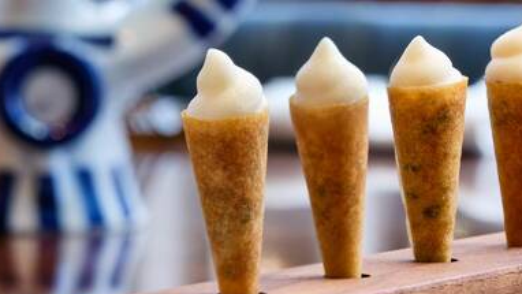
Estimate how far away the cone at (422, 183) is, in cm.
76.5
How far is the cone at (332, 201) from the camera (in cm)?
74.1
